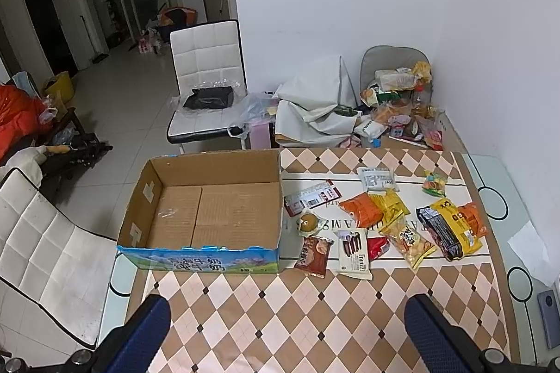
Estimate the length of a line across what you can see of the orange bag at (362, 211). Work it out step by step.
Physical size: about 8.5 cm
Endpoints: (351, 198), (374, 225)
Size in the image = sqrt((374 - 351)^2 + (225 - 198)^2) = 35 px
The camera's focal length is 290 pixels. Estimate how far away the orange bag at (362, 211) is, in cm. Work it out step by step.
Depth = focal length * physical size / size in the image = 290 * 8.5 / 35 = 70.4 cm
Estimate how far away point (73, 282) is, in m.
0.85
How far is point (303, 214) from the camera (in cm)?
66.0
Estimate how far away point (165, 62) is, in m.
2.74
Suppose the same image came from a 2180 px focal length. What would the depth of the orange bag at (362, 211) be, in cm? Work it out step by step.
Depth = focal length * physical size / size in the image = 2180 * 8.5 / 35 = 529.4 cm
